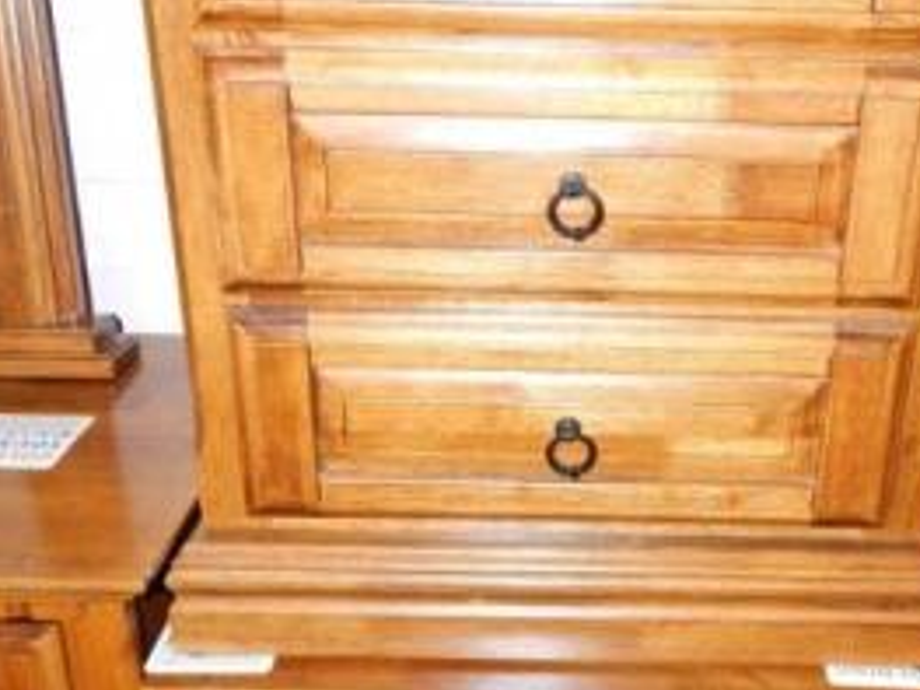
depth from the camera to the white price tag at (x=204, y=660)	41.3 in
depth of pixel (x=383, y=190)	37.7 in
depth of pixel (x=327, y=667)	41.3 in
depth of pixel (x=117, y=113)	51.8 in
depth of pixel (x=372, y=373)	39.5 in
